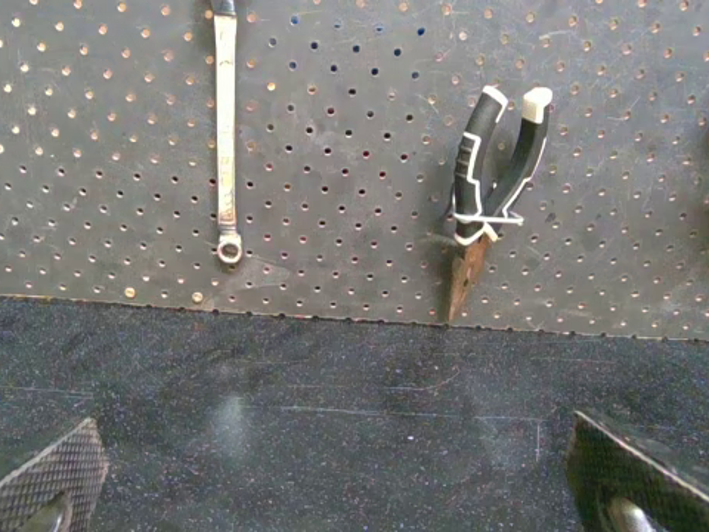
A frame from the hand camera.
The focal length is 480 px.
Q: Horizontal and vertical move so the jaws point at the wrench at 225,133 in centimeters? Digits only. Count left and up as positive.
A: [+7.9, +1.2]
Q: Report the distance the wrench at 225,133 lies ahead of the fingertips along the gripper's heading. [centimeters] Digits only.
A: 24.4
